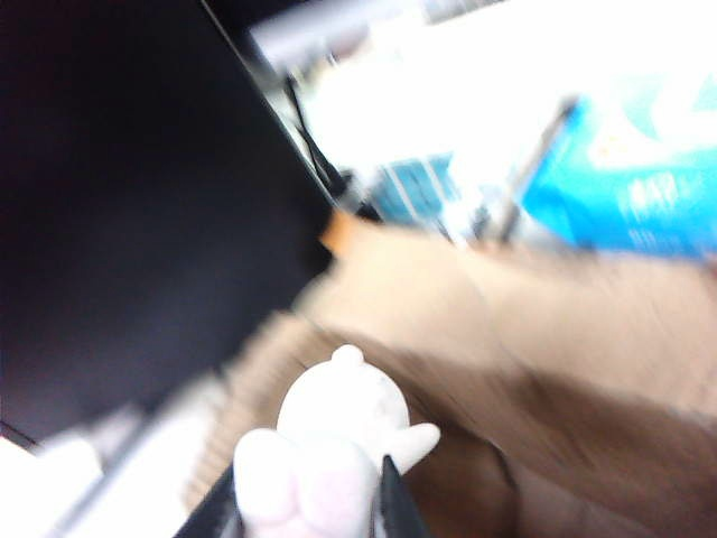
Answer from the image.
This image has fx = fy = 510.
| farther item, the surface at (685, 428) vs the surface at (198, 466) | the surface at (198, 466) |
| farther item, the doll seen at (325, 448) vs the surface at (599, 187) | the surface at (599, 187) |
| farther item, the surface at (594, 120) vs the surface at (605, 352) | the surface at (594, 120) |
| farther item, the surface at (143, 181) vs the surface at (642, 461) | the surface at (143, 181) |
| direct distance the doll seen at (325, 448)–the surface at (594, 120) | 21.4 centimeters |
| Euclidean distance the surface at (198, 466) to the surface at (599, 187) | 21.6 centimeters |
